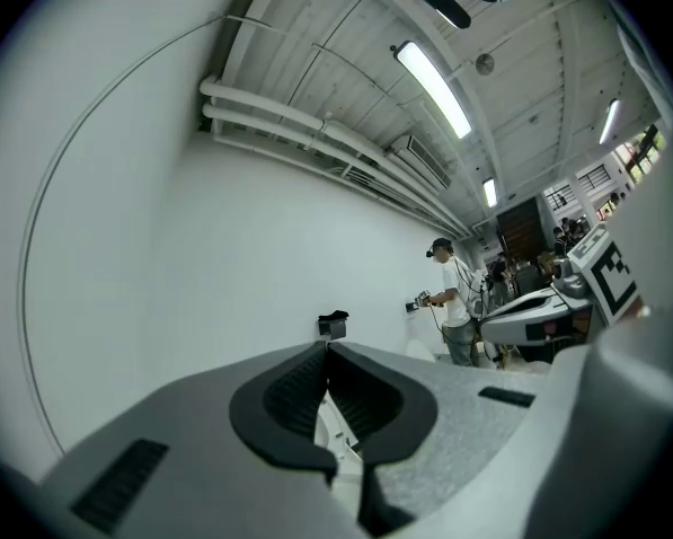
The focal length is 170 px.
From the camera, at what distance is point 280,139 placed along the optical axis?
5.074ft

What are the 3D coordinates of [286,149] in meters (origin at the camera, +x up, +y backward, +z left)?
(1.368, -1.628, 0.555)

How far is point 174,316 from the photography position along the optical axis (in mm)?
657

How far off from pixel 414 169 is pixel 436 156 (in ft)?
1.730

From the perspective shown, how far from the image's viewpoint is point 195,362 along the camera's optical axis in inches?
25.76

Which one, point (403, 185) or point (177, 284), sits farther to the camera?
point (403, 185)

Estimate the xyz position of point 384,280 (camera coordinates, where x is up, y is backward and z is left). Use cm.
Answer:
(-11.9, -183.2, -53.0)

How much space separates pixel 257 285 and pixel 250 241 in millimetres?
308

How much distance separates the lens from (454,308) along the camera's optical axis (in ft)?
4.687

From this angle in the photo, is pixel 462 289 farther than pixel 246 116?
Yes

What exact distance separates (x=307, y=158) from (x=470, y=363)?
281.3cm

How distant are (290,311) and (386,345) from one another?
0.984 m

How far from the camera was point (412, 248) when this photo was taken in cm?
256.9

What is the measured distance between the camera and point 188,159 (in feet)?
2.937

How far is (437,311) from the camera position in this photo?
7.960 ft

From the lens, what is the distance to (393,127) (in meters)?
1.616

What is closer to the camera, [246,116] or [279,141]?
[246,116]

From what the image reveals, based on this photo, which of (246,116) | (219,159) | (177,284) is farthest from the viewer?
(219,159)

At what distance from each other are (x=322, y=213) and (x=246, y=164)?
0.844 meters

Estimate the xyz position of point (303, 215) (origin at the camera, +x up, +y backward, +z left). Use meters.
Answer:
(0.471, -1.429, 0.286)

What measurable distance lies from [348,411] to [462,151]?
327.4cm

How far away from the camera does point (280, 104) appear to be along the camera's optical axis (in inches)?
35.52

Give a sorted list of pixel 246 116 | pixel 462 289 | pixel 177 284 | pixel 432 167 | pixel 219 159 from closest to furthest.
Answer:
pixel 177 284 < pixel 246 116 < pixel 219 159 < pixel 462 289 < pixel 432 167
